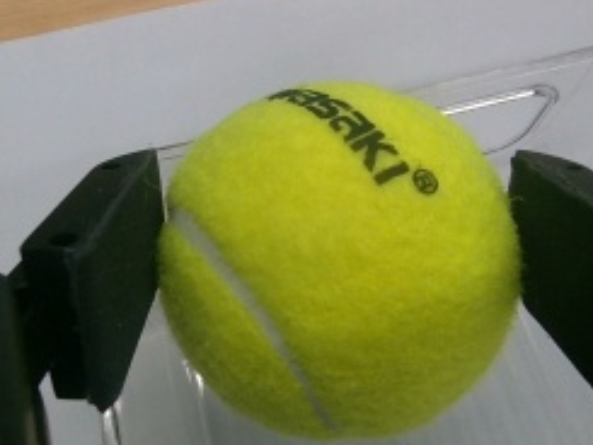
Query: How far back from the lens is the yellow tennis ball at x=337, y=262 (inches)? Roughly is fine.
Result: 3
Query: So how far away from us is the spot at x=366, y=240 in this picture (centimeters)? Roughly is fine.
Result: 7
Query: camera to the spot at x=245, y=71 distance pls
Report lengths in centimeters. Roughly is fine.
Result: 23
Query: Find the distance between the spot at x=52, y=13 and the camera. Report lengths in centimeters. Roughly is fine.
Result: 28
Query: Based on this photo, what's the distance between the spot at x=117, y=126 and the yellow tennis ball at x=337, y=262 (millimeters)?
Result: 178
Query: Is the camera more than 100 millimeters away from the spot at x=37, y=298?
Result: no
